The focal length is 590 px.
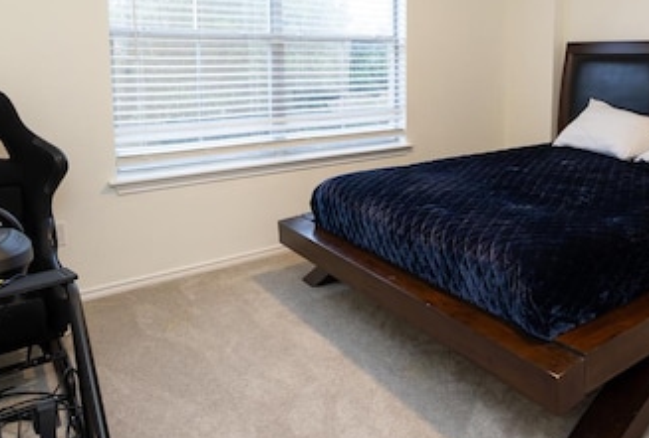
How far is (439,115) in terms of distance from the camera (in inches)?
173

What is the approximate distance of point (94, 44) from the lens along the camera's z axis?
10.6 feet

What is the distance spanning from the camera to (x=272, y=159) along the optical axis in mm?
3868

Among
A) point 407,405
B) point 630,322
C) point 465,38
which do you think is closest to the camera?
point 630,322

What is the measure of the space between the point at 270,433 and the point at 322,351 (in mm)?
565

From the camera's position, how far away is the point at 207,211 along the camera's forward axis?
3704mm

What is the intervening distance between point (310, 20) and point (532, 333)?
2670mm

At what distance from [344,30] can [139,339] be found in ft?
7.42

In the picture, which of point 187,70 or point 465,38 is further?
point 465,38

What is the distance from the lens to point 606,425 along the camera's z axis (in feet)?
6.13

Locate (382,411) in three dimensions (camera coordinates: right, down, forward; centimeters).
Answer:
(23, 71, 227)

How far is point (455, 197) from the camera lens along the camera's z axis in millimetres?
2570

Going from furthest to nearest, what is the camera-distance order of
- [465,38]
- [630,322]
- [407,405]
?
[465,38]
[407,405]
[630,322]

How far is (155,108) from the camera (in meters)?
3.50

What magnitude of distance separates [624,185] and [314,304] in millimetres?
1706

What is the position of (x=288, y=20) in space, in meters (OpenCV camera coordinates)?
(-0.21, -1.26, 3.72)

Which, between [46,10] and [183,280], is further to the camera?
[183,280]

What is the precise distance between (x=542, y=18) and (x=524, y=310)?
3.21m

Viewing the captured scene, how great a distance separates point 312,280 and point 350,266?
790 millimetres

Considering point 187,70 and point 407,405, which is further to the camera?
point 187,70

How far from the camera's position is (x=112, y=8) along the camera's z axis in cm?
329

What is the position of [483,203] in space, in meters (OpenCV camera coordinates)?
(0.69, -0.07, 2.48)

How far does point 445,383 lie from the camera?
7.86 feet
